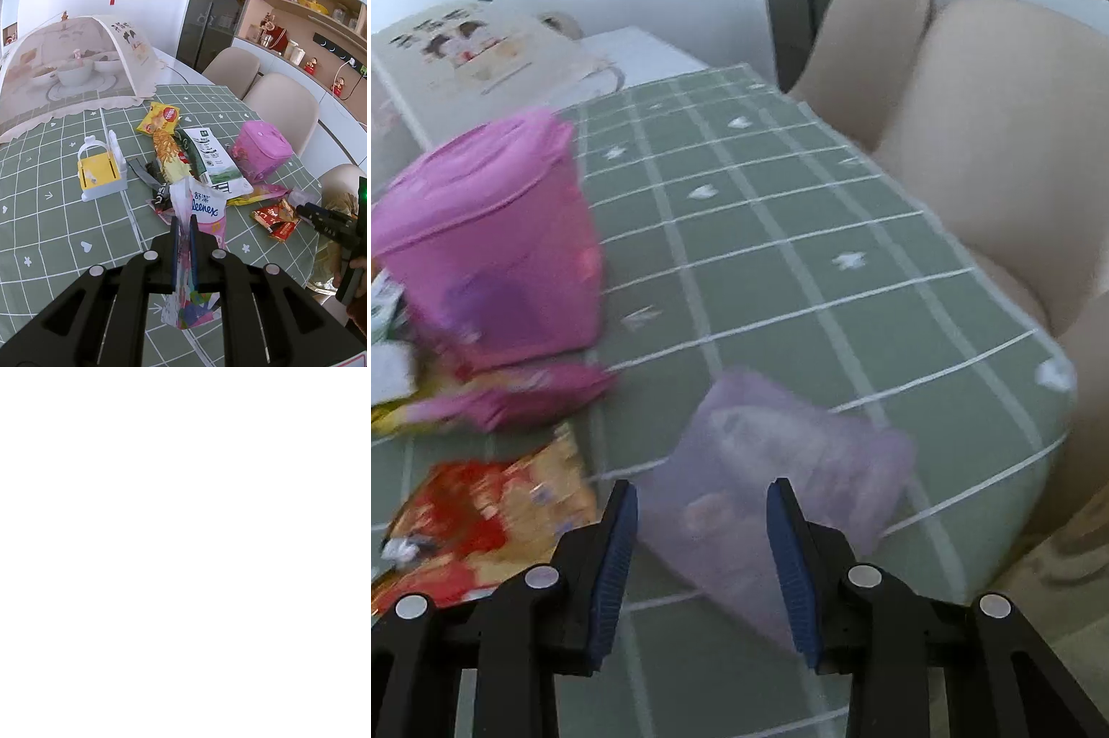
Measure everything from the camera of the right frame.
Q: How much extra depth does pixel (793, 26) have over pixel (717, 628) in cm? Reply in plain English.
A: 126.1 cm.
Q: So how far away from us is the lilac packet at (772, 446) in this picture in cm? Reply in plain English.
A: The depth is 15.0 cm.
Q: Is pixel (657, 500) less than 30 cm away from where the picture was taken? Reply YES or NO.
A: YES
Q: Distance of pixel (677, 14) from the lens in cm? Reply in plain English.
A: About 144.4 cm from the camera.
Q: What is the depth value of pixel (464, 405) in cm? Reply in plain English.
A: Close to 12.9 cm.
